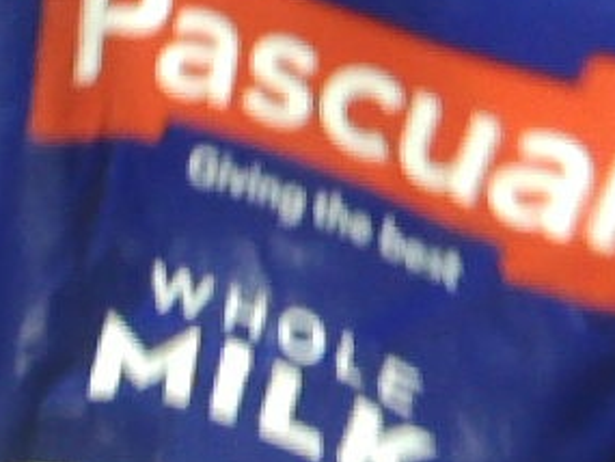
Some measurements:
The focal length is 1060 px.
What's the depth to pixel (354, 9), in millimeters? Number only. 80
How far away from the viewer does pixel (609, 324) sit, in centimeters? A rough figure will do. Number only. 9
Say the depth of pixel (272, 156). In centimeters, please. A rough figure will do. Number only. 9
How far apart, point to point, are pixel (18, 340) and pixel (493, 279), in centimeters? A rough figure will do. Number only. 4
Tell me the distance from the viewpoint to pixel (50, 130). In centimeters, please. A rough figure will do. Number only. 9
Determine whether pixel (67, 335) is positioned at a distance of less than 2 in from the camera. No
